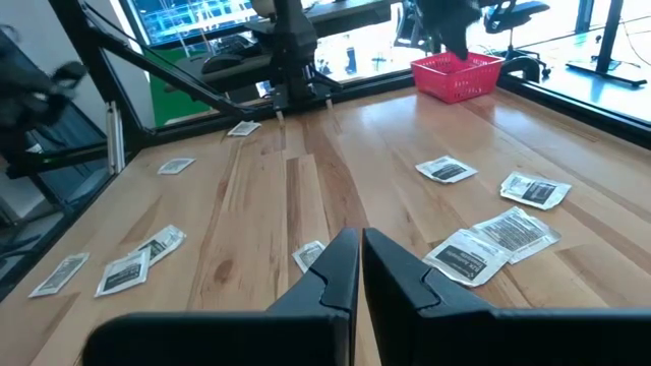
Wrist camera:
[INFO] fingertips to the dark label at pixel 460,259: 7.9 in.
